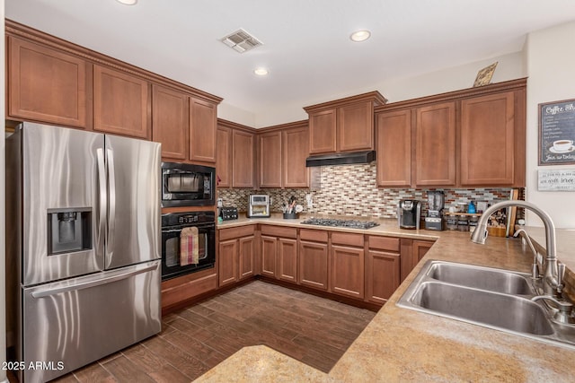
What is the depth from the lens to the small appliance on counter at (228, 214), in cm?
372.7
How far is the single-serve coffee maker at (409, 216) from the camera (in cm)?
291.0
